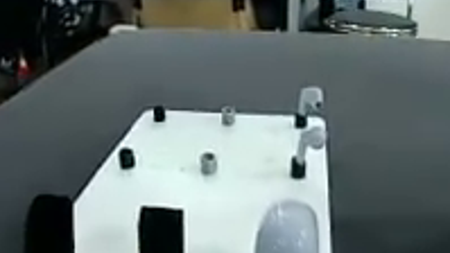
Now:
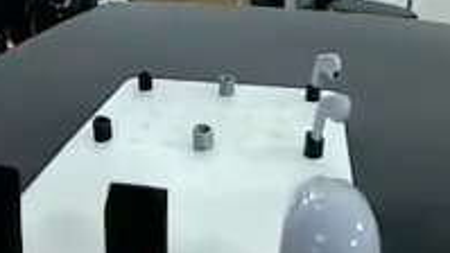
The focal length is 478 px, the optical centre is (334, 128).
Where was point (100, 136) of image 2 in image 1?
[125, 164]
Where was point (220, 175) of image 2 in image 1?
[224, 195]
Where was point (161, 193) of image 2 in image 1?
[178, 212]
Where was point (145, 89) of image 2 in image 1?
[160, 120]
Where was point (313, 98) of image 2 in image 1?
[300, 125]
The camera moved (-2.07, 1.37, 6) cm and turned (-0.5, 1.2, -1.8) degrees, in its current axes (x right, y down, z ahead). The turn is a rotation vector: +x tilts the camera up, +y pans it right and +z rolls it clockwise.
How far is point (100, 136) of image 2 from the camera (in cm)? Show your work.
In image 1: (125, 164)
Lens distortion: too large to triangulate
Estimated depth ≈ 24.3 cm
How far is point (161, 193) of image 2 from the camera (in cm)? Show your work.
In image 1: (178, 212)
Lens distortion: too large to triangulate
Estimated depth ≈ 14.3 cm
